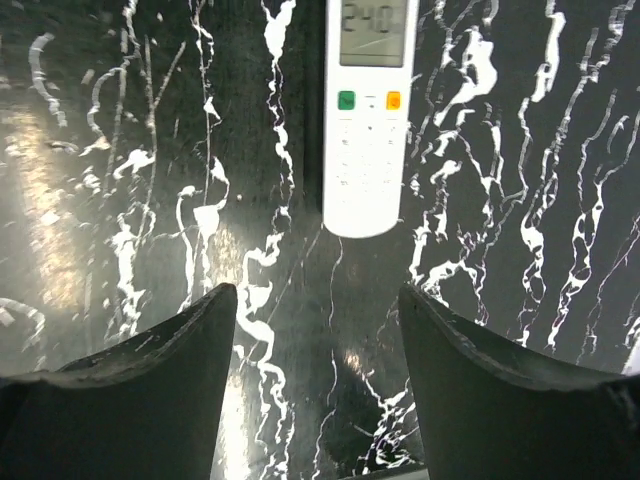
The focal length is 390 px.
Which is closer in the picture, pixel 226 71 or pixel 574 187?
pixel 226 71

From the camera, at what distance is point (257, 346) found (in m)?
0.273

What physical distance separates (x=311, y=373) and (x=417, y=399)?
18.4cm

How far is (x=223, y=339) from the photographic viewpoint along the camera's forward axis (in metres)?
0.128

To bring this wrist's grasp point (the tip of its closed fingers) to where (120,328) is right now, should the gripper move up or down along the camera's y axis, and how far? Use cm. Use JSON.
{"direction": "down", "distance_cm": 3.2}

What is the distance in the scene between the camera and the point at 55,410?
4.8 centimetres

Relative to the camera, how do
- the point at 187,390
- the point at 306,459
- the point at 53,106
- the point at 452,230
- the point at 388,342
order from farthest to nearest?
1. the point at 306,459
2. the point at 388,342
3. the point at 452,230
4. the point at 53,106
5. the point at 187,390

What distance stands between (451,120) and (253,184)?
13.2 centimetres

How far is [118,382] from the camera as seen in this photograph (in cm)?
6.2

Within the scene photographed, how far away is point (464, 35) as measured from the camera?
0.756 ft

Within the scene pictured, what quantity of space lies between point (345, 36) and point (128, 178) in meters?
0.135

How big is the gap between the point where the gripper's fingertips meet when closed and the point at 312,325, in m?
0.136

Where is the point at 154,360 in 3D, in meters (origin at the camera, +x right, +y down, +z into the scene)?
(-0.034, 0.023, 0.078)

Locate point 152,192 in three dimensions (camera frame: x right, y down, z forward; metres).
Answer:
(-0.094, -0.028, 0.215)

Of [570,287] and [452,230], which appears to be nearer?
[452,230]

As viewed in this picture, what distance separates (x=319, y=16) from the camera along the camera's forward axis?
0.204 metres

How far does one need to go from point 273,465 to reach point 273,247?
0.197 meters

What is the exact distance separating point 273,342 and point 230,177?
4.74 inches

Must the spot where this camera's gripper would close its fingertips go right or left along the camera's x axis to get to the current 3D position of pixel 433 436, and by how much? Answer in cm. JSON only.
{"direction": "right", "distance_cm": 3.2}

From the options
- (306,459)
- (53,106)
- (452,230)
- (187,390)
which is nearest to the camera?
(187,390)

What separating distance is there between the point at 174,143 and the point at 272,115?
5.5 cm

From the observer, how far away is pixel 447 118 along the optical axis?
24.8 cm

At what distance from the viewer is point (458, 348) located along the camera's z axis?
0.282 ft

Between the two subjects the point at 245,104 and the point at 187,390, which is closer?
the point at 187,390

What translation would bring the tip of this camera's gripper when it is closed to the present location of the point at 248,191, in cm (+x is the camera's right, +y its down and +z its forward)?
(-4.2, -5.0, 8.0)

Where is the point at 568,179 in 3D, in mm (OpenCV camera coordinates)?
(186, -49, 296)

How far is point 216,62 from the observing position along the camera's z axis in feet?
0.654
